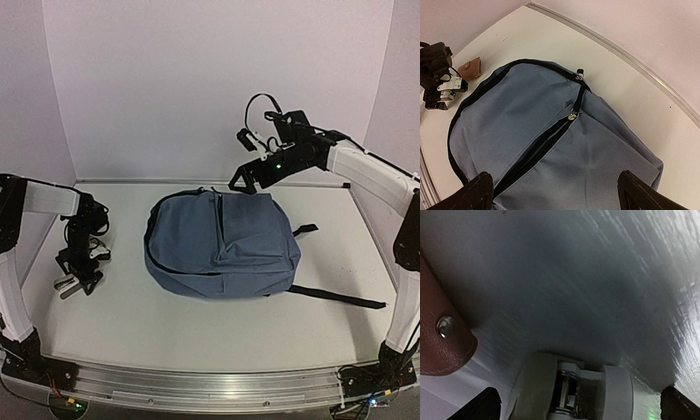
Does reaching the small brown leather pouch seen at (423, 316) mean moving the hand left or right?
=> left
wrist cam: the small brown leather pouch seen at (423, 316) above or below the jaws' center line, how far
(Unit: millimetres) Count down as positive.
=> -61
